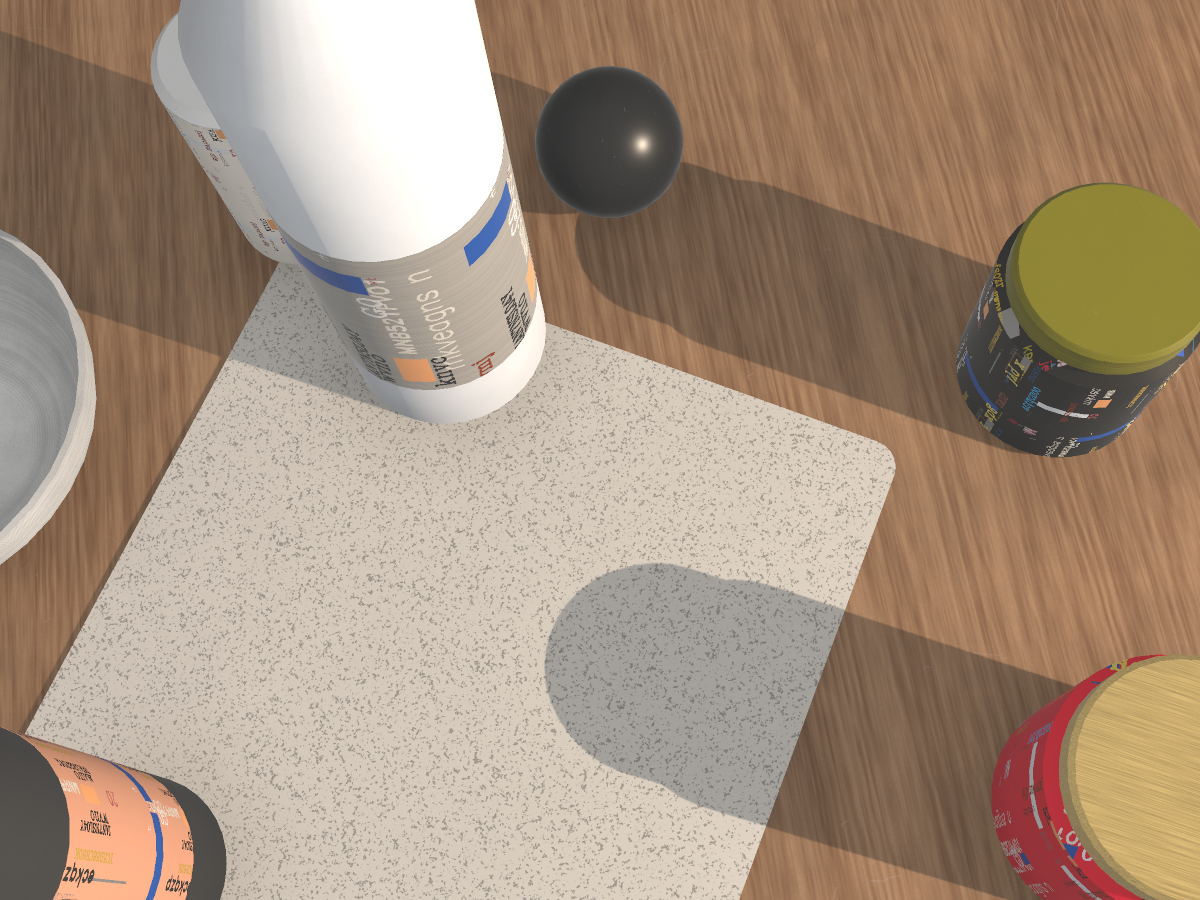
How far would I have to move to get from the ball at <609, 142> to the jar at <1082, 319> in a straight line?
(1) 0.209m (2) 0.361m
Answer:
(1)
How far would I have to move to get from pixel <46, 354> to pixel <279, 367> in a straight line?
(1) 0.048m (2) 0.225m (3) 0.104m (4) 0.487m
Answer:
(3)
How far would I have to move to get from pixel <183, 249> to pixel <94, 555> in a straight line?
(1) 0.151m (2) 0.252m
Answer:
(1)
